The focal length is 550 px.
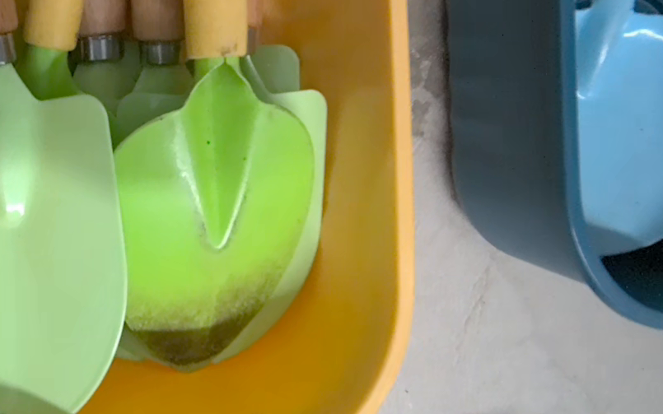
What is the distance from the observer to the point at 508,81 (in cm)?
22.7

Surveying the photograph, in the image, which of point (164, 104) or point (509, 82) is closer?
point (164, 104)

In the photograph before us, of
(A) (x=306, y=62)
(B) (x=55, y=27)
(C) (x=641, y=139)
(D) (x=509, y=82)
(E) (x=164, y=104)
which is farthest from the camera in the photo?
(C) (x=641, y=139)

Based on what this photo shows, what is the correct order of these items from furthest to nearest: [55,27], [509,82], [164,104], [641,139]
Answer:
[641,139] → [509,82] → [164,104] → [55,27]

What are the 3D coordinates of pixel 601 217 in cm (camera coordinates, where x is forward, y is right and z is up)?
(25.7, 9.6, -0.1)

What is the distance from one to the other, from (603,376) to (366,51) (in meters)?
0.211

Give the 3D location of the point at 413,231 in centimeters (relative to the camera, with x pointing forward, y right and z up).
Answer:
(17.9, 2.1, -0.6)

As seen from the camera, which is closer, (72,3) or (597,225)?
(72,3)

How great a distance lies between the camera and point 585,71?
247 millimetres

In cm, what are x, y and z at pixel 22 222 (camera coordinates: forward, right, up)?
(14.9, -9.0, -0.6)

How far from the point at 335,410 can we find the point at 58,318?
0.285ft

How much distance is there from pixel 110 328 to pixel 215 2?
3.73 inches

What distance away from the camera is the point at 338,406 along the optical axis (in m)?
0.182

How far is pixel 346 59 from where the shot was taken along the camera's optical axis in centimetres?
18.8

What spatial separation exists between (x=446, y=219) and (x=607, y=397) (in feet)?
0.385

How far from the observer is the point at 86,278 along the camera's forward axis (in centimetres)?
15.5

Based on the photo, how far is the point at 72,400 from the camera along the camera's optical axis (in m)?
0.159

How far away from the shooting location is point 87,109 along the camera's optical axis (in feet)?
0.484

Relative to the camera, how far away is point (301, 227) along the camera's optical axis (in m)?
0.192

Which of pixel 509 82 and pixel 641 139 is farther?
pixel 641 139

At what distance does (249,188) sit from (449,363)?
146 millimetres

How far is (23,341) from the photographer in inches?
6.00

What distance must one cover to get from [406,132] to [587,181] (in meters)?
0.105
